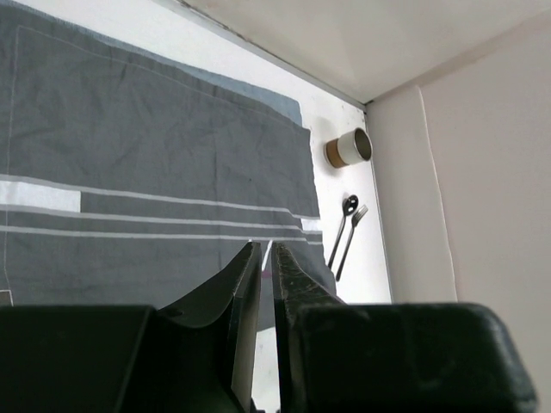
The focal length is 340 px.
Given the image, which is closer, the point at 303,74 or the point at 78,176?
the point at 78,176

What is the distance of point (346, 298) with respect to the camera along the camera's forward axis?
2.395ft

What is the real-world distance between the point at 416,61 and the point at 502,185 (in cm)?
36.2

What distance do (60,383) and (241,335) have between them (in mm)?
65

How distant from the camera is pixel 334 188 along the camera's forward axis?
30.48 inches

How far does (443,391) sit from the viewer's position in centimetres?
2.9

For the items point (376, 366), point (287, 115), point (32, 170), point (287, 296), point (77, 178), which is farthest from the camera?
point (287, 115)

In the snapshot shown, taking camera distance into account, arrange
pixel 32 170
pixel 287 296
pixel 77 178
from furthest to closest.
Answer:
pixel 77 178, pixel 32 170, pixel 287 296

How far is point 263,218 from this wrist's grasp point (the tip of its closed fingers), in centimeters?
43.1

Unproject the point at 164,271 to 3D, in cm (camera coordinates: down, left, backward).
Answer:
(7.8, 14.6, -43.5)

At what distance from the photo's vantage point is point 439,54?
0.811 m

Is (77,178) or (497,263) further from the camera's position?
(497,263)

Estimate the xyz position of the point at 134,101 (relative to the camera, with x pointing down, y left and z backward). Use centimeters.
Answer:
(-14.6, 19.0, -44.3)

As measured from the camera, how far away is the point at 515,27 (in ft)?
2.448

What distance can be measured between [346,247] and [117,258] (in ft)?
1.662

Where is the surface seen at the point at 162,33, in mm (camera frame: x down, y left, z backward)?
(-269, 175, -505)

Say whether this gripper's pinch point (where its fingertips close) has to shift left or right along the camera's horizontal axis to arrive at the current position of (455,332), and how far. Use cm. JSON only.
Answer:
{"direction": "right", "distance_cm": 2.3}

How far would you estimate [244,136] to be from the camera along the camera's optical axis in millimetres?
585

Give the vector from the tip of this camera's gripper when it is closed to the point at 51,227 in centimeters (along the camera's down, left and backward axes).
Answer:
(0.1, 23.2, -20.0)

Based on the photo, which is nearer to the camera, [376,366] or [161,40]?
[376,366]

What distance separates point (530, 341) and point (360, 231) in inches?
16.90

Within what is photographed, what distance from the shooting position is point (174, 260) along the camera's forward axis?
0.448 m

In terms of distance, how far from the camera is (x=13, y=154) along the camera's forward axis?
1.103 ft

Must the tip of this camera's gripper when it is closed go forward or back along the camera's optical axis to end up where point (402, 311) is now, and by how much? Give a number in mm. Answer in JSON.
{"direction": "back", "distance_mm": 116}

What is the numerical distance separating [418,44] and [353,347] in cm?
88.3

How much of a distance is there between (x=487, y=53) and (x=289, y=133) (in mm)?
546

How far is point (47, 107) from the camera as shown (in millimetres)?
366
